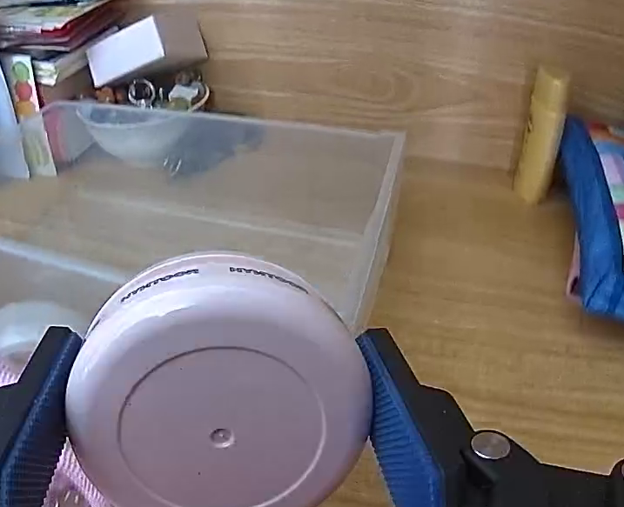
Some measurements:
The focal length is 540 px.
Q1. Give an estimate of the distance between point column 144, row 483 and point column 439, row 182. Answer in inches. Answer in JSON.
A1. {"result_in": 14.4}

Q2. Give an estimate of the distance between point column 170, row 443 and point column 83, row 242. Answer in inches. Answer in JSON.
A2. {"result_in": 11.2}

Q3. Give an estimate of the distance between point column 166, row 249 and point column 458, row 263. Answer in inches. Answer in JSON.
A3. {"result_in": 7.5}

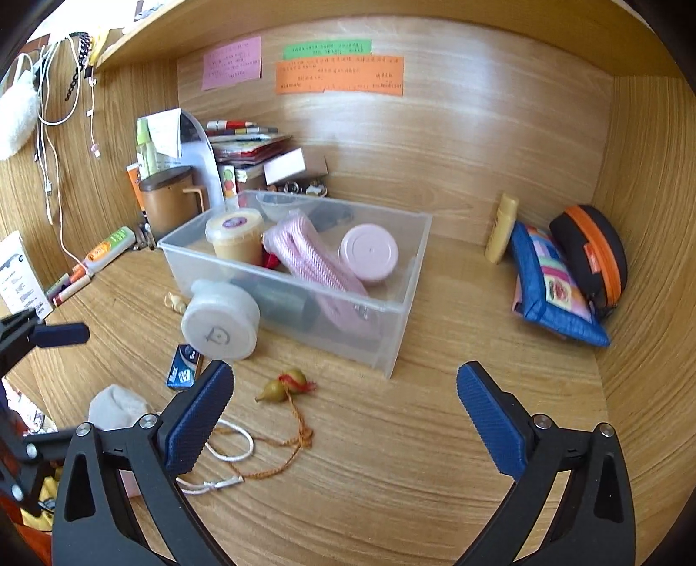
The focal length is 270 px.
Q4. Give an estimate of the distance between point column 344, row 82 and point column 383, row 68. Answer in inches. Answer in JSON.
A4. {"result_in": 2.5}

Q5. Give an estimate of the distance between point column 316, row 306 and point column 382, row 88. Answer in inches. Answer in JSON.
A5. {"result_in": 12.8}

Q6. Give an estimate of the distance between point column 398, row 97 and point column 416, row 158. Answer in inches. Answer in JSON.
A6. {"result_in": 3.8}

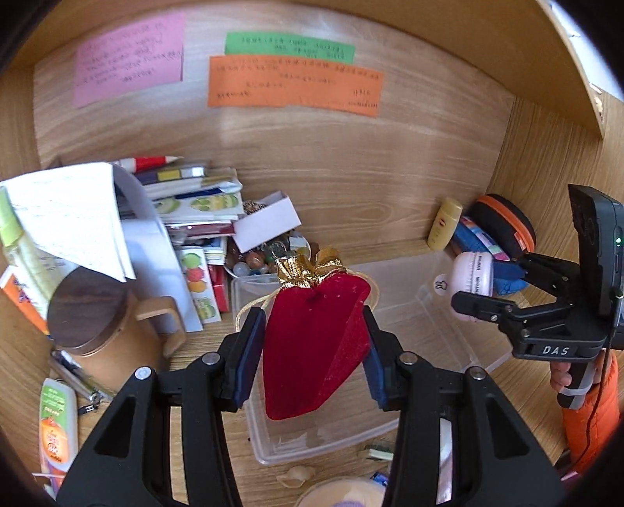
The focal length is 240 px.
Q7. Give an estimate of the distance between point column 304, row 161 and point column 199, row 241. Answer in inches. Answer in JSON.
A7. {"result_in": 6.4}

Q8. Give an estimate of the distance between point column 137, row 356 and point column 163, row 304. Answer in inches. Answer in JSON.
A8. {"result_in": 2.1}

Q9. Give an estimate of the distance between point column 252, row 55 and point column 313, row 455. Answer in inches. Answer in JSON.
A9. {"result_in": 13.7}

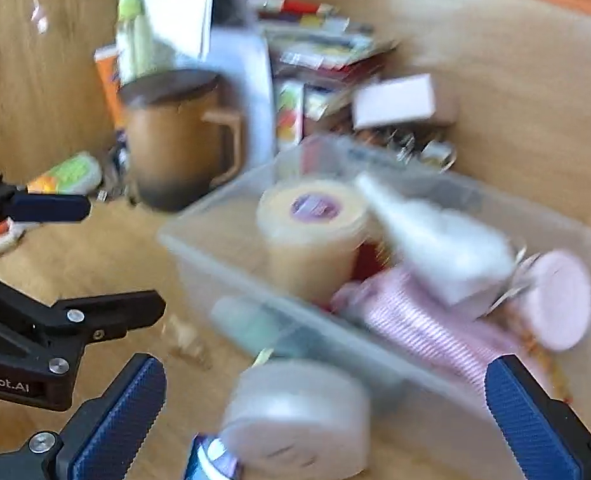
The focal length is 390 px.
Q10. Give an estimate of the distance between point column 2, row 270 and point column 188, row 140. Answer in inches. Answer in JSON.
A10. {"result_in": 8.4}

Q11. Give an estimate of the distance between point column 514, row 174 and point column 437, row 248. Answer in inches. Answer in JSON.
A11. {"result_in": 8.3}

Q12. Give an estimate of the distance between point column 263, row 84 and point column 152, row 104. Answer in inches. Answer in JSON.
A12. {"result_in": 3.6}

